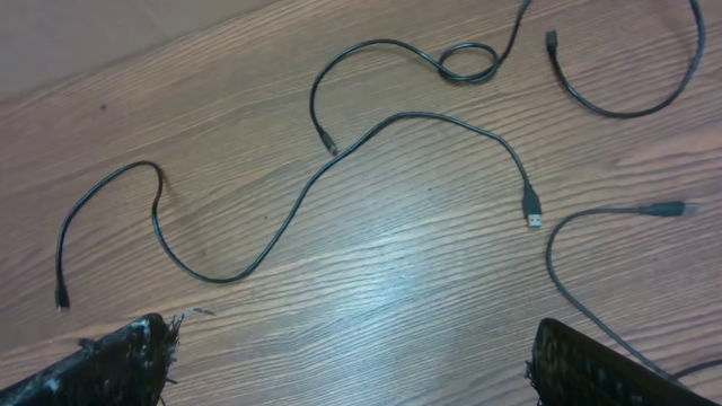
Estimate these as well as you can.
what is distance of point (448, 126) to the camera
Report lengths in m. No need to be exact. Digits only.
0.43
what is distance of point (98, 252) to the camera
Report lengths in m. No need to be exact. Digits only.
0.46
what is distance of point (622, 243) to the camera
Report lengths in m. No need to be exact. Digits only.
0.37
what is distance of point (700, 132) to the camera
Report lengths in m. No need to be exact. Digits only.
0.39
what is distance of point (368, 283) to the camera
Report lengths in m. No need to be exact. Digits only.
0.40
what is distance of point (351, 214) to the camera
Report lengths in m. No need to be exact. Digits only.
0.42
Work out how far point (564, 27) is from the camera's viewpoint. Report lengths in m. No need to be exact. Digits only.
0.45
